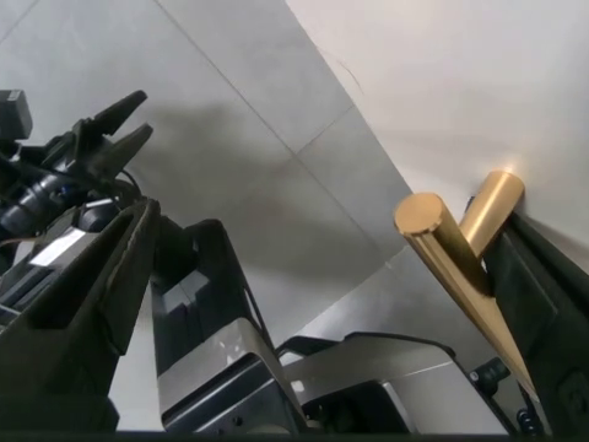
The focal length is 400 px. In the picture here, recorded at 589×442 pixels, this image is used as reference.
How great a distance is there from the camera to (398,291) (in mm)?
927

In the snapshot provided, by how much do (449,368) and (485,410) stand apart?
78mm

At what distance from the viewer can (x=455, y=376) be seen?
2.211 ft

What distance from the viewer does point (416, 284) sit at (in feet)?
2.98

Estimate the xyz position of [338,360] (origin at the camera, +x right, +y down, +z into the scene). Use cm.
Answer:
(8.4, 26.7, 77.1)

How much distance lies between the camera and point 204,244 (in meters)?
0.73

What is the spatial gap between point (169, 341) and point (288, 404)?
0.23 m

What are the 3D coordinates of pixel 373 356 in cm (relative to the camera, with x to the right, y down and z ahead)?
(14.7, 25.1, 74.6)

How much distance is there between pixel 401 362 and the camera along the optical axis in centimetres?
72.0

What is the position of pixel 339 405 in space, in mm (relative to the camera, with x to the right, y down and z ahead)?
(82, 337, 732)

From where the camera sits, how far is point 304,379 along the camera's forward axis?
765mm

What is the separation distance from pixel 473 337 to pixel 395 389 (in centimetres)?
19.9

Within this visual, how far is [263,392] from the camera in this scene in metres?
0.48

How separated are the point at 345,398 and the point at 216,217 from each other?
416mm

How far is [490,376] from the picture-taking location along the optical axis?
0.67 metres

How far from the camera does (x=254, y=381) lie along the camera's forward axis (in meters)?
0.48
